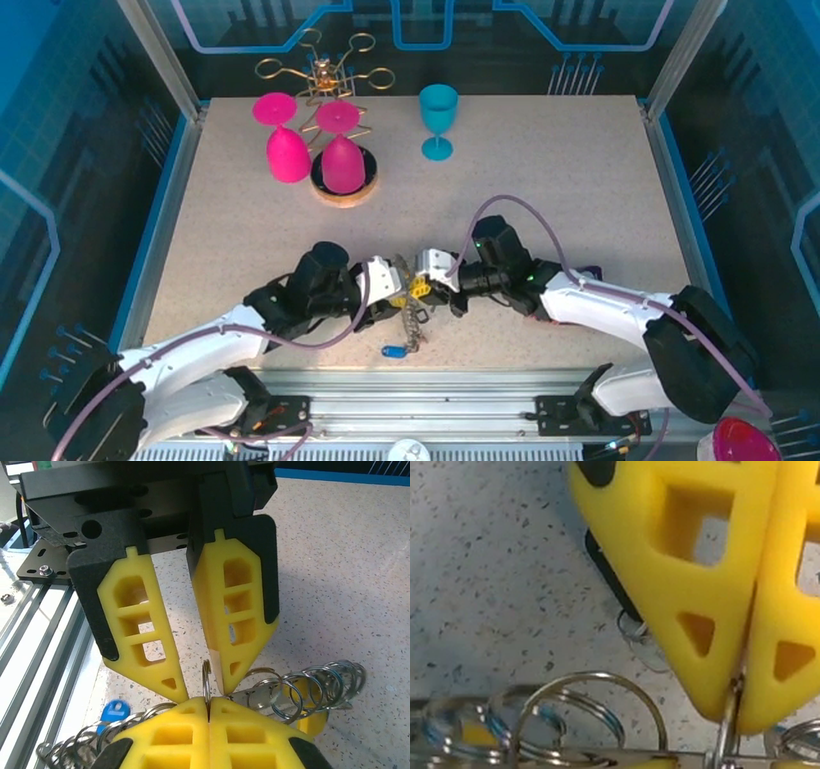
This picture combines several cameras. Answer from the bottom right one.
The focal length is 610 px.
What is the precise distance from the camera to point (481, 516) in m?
0.285

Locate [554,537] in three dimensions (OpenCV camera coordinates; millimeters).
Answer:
(-25, -34, 270)

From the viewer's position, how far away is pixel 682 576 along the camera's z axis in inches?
3.03

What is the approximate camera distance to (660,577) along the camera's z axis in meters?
0.078

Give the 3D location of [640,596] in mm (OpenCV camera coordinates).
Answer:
(4, -3, 81)

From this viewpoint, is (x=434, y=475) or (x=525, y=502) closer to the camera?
(x=525, y=502)

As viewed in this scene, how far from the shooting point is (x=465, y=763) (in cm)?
9.9

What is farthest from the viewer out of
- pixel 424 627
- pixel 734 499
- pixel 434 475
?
pixel 434 475

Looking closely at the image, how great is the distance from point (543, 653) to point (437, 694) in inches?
1.69

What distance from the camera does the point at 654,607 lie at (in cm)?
8.0

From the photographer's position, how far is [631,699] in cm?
22.8

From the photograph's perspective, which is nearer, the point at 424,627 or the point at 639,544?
the point at 639,544

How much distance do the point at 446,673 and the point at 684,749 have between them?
0.326 ft

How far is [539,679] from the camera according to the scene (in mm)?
241

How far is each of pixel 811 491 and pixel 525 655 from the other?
0.629 ft

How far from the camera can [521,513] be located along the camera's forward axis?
0.281 m

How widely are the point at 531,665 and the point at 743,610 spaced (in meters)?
0.177

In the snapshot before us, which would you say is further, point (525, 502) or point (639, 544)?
point (525, 502)

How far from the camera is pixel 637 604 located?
0.082m

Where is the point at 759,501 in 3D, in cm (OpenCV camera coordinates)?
(1.7, -1.3, 6.9)

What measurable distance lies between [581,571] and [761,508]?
0.630ft

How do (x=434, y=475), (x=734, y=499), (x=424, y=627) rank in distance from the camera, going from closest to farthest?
(x=734, y=499)
(x=424, y=627)
(x=434, y=475)
